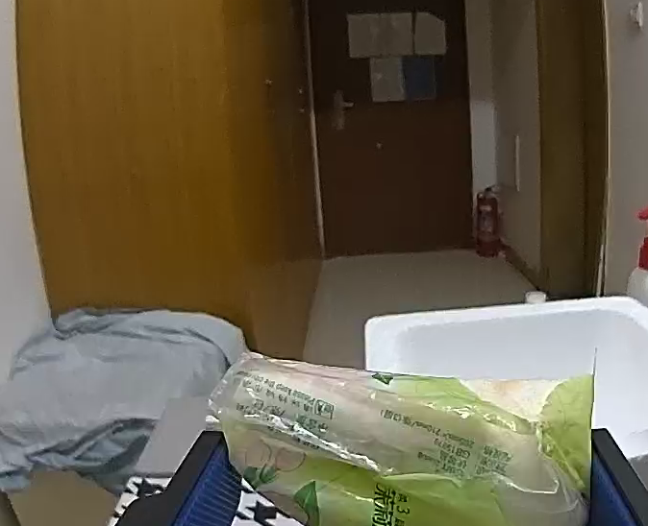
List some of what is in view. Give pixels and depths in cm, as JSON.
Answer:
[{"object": "foam box", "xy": [553, 346], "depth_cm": 34.2}]

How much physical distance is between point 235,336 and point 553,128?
2.049 m

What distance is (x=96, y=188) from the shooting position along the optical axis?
146.6 centimetres

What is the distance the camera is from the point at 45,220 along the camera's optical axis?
149.6 cm

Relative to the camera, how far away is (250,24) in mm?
1699

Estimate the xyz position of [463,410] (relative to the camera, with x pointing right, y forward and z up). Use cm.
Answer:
(2.5, 10.3, -2.7)

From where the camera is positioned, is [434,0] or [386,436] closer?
[386,436]

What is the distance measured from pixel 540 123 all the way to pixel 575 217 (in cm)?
51.4

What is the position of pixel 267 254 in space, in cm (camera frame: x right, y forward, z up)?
(-18.0, 188.7, 2.6)

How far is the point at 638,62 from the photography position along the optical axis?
170.7cm

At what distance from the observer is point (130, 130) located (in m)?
1.421

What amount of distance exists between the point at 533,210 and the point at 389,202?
3.819ft

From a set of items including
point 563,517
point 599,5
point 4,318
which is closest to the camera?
point 563,517

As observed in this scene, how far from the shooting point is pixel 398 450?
0.102 metres

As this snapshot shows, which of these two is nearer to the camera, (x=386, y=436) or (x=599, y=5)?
(x=386, y=436)

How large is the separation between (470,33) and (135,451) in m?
3.495

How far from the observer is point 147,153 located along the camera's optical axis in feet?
4.705

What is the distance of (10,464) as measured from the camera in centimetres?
105.5
